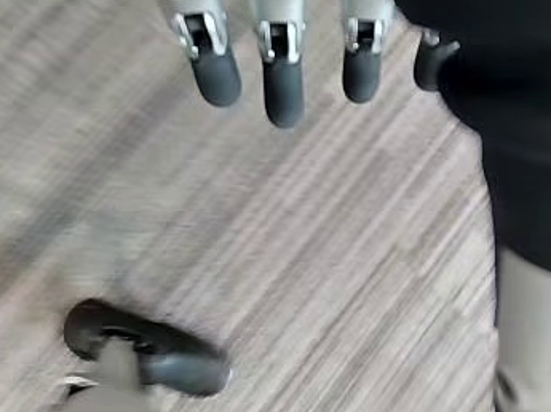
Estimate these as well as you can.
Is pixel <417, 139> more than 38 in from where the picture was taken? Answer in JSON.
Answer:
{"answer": false}
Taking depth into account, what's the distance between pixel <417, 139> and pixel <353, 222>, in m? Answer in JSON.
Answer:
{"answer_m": 0.15}
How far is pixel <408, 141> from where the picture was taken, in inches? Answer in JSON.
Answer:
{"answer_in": 26}
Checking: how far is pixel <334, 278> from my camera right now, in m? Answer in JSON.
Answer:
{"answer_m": 0.64}
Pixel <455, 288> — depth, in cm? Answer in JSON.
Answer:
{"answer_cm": 69}
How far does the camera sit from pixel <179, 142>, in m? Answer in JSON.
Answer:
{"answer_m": 0.58}
